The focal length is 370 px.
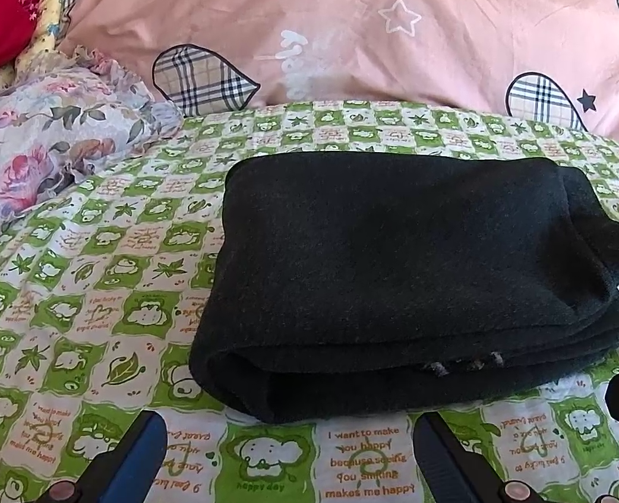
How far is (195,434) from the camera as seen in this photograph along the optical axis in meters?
0.138

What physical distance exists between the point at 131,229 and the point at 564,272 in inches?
12.90

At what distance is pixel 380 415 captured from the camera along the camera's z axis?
14.7 centimetres

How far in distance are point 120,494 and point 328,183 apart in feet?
0.543

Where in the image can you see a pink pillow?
(416, 25)

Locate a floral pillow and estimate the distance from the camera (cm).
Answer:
(23, 154), 34.5 cm

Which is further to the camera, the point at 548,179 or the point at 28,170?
the point at 28,170

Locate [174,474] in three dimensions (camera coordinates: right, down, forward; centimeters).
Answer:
(-5.4, 8.8, 11.9)

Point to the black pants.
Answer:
(404, 285)

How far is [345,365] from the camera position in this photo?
0.124 m

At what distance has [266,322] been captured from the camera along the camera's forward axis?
12.0 centimetres

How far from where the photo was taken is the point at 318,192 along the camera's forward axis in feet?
0.601

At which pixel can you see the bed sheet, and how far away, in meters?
(18,333), 0.193 meters

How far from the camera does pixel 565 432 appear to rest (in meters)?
0.130

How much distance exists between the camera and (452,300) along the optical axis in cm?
13.3

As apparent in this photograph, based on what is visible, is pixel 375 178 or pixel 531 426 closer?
pixel 531 426

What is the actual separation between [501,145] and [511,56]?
0.184 meters

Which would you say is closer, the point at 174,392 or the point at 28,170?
the point at 174,392

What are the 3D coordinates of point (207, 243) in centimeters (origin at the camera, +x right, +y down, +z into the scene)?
(-8.0, -0.8, 28.1)

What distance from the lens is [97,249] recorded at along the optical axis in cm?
28.2

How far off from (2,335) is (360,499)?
25.8 centimetres
